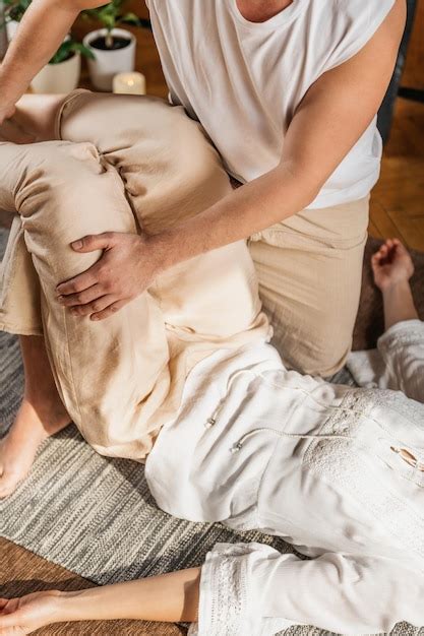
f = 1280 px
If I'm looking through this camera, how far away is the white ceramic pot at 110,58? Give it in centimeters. Maybe 273.3 cm.
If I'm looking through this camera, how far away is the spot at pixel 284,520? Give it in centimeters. Maybe 177.4 cm.
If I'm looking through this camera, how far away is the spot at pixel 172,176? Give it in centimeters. Maybe 180.3 cm.
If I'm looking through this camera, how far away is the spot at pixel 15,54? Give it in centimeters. Maybe 195.6 cm.
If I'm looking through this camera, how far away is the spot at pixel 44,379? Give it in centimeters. Maybe 193.0 cm.
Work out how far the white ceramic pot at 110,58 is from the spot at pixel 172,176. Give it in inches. Roughly 39.7 in in a straight line.
